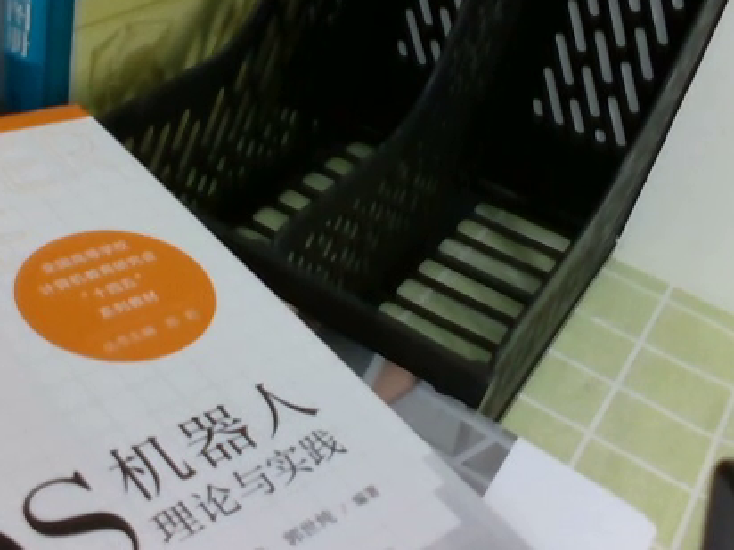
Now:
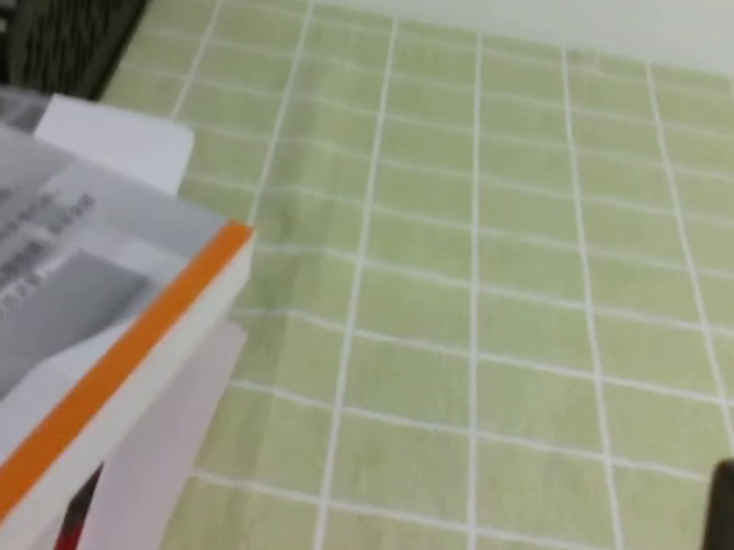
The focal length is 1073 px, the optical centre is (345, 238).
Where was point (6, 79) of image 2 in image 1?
[477, 405]
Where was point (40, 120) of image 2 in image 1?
[499, 466]
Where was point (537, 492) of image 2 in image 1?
out of view
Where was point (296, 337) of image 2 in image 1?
out of view
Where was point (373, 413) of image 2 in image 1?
out of view
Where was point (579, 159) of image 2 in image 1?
out of view
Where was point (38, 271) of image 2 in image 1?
out of view
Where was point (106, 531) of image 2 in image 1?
out of view
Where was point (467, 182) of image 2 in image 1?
out of view
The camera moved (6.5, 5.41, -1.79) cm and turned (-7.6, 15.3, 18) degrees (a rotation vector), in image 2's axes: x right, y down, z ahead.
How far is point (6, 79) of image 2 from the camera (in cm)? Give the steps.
Match in image 1: (477, 405)
Lens distortion: small
Corrected for the turn = (477, 405) rotated by (7.6, -15.3, -18) degrees = (216, 259)
Disparity in x = 216 - 6 = 210 px
Pixels from centre = 216 - 345 = -129 px
Depth = (focal length · move right - pixels from centre · move ahead) / disparity = (1073 · 6.5 - (-129) · (-1.79)) / 210 = (6974.5 - 230.91) / 210 = 6743.59 / 210 = 32.1 cm
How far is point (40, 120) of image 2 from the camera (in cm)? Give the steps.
Match in image 1: (499, 466)
Lens distortion: small
Corrected for the turn = (499, 466) rotated by (7.6, -15.3, -18) degrees = (254, 308)
Disparity in x = 254 - 40 = 214 px
Pixels from centre = 254 - 345 = -91 px
Depth = (focal length · move right - pixels from centre · move ahead) / disparity = (1073 · 6.5 - (-91) · (-1.79)) / 214 = (6974.5 - 162.89) / 214 = 6811.61 / 214 = 31.8 cm
